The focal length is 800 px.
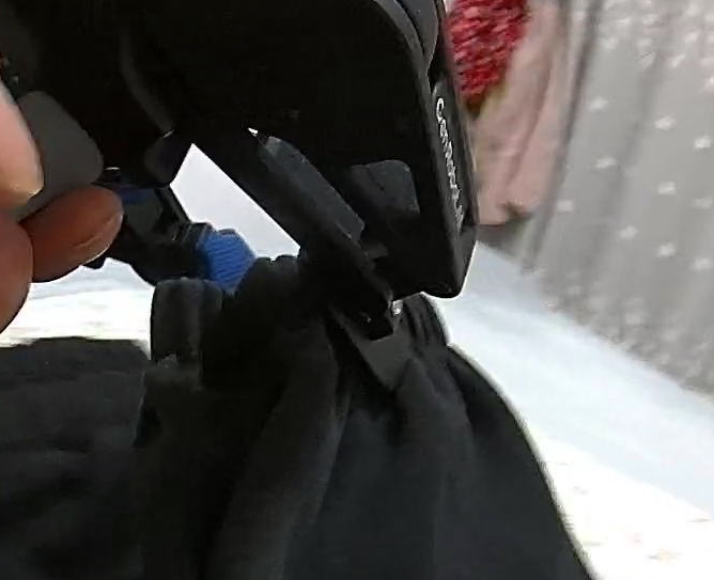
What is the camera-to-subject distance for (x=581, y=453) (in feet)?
1.909

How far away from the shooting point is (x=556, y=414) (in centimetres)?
68.9

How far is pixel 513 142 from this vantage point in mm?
2300

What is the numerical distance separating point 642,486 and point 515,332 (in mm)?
478

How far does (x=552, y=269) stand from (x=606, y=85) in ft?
1.905

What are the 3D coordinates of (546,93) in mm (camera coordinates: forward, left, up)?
(2287, -563, 594)

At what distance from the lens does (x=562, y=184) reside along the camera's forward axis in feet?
7.635

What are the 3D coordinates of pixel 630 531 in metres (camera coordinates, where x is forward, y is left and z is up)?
(0.451, -0.169, -0.136)

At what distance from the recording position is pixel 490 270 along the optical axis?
4.700 ft

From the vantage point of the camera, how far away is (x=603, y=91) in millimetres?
2262

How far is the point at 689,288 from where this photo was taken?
2.130 metres

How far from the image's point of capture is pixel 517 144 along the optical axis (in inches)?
90.50

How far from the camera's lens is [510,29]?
2.241 metres

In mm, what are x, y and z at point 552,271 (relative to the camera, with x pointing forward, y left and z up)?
(2337, -574, 70)

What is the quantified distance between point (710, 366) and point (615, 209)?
51.1 centimetres
